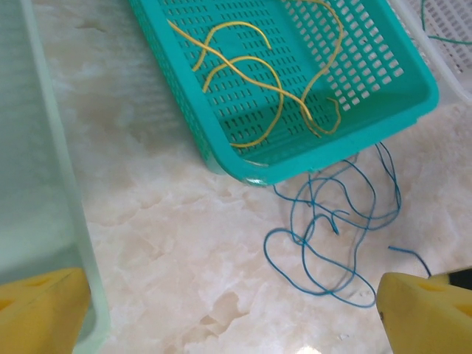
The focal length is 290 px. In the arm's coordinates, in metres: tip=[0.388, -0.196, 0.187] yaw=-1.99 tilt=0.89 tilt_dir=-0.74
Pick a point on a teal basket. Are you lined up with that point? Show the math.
Teal basket: pixel (398, 103)
Going straight down, the gripper lands at: (157, 289)
Error right in the picture: about 0.221 m
Error up in the picture: about 0.186 m
Picture right, in the arm's axes = (cos(yaw), sin(yaw)) = (cos(-1.99), sin(-1.99)) = (-0.407, -0.913)
Picture up, in the arm's axes = (-sin(yaw), cos(yaw)) = (0.913, -0.407)
Move = error right * picture right + error up * picture up = 0.221 * (-0.407, -0.913) + 0.186 * (0.913, -0.407) = (0.080, -0.277) m
New position = tip + move = (0.388, -0.196) + (0.080, -0.277) = (0.468, -0.473) m
Length of the move = sqrt(0.080^2 + (-0.277)^2) = 0.288 m
Lined up (within 0.02 m)? 0.288 >= 0.02, so no
